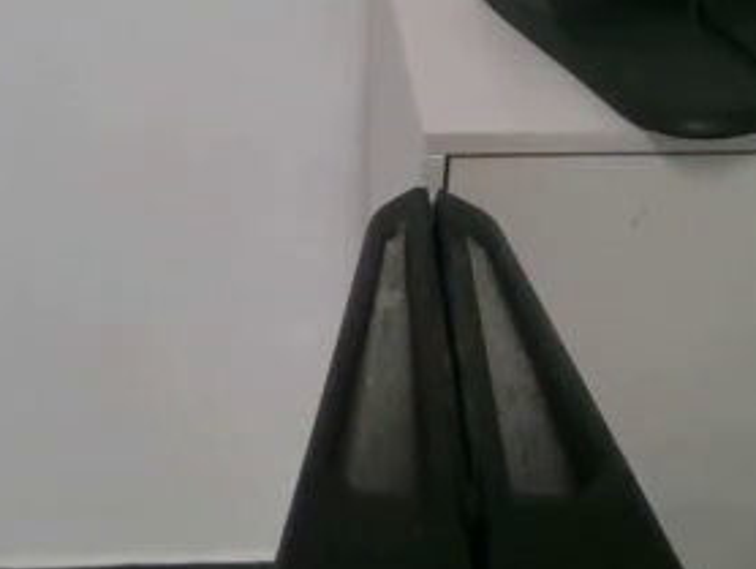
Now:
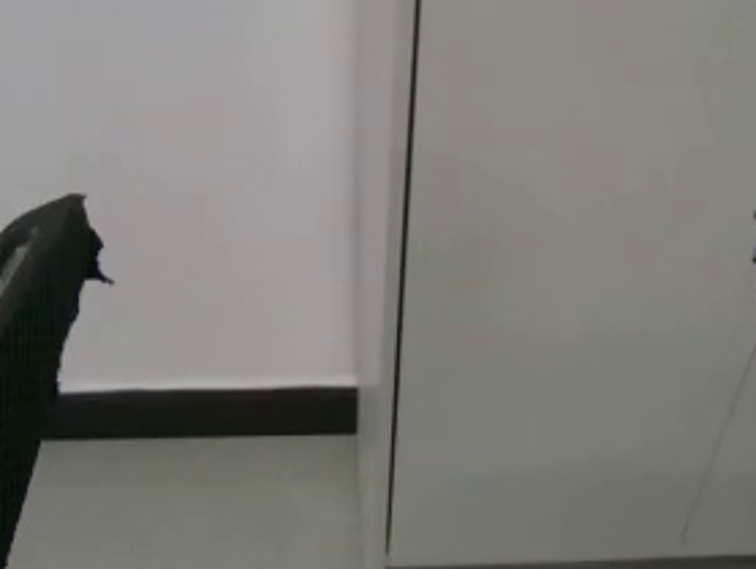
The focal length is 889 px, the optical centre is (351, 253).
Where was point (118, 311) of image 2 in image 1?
[118, 500]
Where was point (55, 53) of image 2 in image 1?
[56, 283]
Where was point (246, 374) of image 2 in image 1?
[246, 550]
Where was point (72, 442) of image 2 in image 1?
out of view
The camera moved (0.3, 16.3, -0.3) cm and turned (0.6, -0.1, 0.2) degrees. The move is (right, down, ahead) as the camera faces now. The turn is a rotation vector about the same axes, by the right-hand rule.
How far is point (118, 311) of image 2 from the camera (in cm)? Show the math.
Match in image 1: (118, 500)
Lens distortion: small
Without the rotation = (118, 500) rotated by (-0.6, 0.1, -0.2) degrees = (120, 511)
Parallax in y = 511 − 311 = 200 px
Pixels from centre = 511 − 253 = 258 px
Depth = (focal length × move down − pixels from centre × move ahead) ÷ parallax = (889 × 16.3 − 258 × (-0.3)) ÷ 200 = (14490.7 − (-77.4)) ÷ 200 = 14568.1 ÷ 200 = 72.8 cm
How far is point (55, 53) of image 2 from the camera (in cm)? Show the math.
Match in image 1: (56, 283)
Lens distortion: small
Without the rotation = (56, 283) rotated by (-0.6, 0.1, -0.2) degrees = (58, 293)
Parallax in y = 293 − 53 = 240 px
Pixels from centre = 293 − 253 = 40 px
Depth = (focal length × move down − pixels from centre × move ahead) ÷ parallax = (889 × 16.3 − 40 × (-0.3)) ÷ 240 = (14490.7 − (-12)) ÷ 240 = 14502.7 ÷ 240 = 60.4 cm
